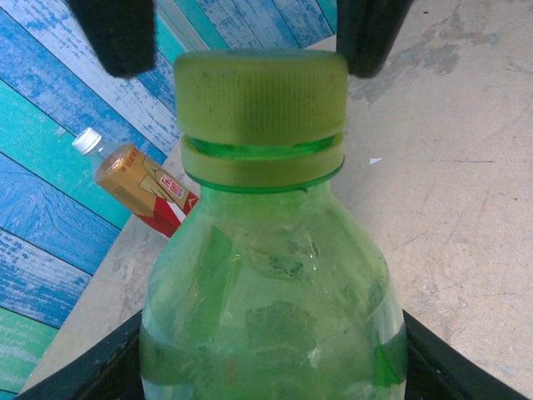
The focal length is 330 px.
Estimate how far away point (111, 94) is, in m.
0.636
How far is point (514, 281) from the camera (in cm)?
21.1
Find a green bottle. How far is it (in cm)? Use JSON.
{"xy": [266, 300], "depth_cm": 5.5}
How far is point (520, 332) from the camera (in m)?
0.194
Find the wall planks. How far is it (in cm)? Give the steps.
Location: (50, 167)
Endpoints: (42, 178), (73, 137)
Apparent span = √((73 - 42)² + (178 - 137)²) = 51 px
Physical span ≈ 8.8 cm
Depth = focal length · physical span / apparent span = 330 · 8.8 / 51 = 56.9 cm
